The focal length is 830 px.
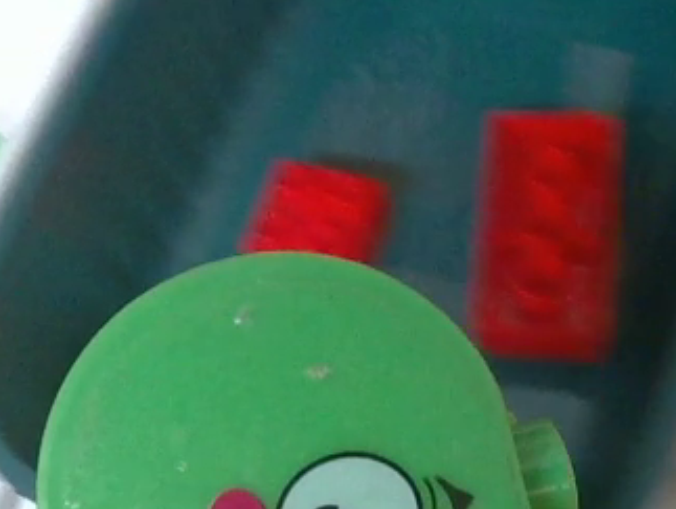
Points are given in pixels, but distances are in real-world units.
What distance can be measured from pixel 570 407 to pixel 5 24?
0.257 m

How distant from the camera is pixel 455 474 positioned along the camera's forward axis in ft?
0.211

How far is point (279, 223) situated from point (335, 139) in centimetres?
4.5

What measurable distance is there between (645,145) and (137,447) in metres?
0.216

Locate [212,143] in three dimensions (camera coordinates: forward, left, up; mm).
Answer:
(268, 40, 35)

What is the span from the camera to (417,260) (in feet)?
0.804

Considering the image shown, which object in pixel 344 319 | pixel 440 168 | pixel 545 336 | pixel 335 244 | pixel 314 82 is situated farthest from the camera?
pixel 314 82

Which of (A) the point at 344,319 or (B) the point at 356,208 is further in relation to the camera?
(B) the point at 356,208

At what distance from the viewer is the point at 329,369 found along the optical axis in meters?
0.066

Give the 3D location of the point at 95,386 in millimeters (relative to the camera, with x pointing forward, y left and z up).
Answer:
(65, 19, -11)

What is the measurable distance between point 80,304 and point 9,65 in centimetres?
13.6

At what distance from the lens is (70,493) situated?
63 millimetres

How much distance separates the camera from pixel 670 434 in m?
0.147

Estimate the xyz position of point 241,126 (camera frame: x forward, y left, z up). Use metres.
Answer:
(0.275, 0.031, 0.041)

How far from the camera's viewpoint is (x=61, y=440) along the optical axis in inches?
2.52

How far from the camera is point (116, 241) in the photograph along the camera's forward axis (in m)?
0.238

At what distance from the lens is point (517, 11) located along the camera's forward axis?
27.8cm

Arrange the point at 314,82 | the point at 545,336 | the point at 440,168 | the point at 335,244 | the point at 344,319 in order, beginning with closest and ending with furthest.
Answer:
the point at 344,319 < the point at 545,336 < the point at 335,244 < the point at 440,168 < the point at 314,82

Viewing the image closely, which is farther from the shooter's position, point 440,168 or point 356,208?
point 440,168

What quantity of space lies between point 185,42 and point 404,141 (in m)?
0.073

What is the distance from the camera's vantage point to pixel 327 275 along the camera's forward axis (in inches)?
2.64

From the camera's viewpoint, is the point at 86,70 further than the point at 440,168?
No

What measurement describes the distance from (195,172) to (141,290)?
1.63 inches
